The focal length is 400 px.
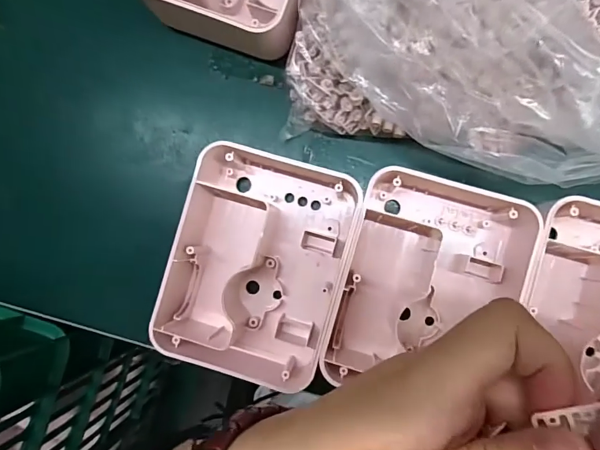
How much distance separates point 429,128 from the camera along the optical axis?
0.768ft

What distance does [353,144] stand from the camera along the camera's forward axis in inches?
10.54

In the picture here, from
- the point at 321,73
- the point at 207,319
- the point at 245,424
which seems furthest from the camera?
the point at 207,319

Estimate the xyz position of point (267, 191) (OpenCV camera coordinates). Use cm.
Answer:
(-2.1, -2.2, 26.4)

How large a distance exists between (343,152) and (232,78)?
9.2cm

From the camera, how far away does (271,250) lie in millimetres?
262

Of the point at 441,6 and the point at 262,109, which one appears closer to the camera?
the point at 441,6

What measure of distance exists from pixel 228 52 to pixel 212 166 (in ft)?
0.27

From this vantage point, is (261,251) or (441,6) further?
(261,251)

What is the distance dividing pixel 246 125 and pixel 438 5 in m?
0.14

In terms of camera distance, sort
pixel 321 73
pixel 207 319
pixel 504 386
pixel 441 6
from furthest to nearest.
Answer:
pixel 207 319
pixel 321 73
pixel 441 6
pixel 504 386

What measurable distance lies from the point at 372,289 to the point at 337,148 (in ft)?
0.32

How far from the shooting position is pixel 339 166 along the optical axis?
268 mm

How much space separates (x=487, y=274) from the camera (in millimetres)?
242

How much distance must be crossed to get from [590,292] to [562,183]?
0.261ft

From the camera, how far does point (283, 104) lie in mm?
269

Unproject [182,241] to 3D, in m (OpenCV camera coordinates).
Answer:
(-0.069, 0.010, 0.237)

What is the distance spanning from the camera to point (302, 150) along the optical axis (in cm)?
26.7

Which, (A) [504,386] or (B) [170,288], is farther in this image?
(B) [170,288]

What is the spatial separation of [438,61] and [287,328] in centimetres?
18.6

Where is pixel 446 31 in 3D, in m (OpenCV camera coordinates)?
(0.081, -0.107, 0.215)

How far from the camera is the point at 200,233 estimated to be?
25.8 cm

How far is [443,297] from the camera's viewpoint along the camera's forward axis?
0.25 m
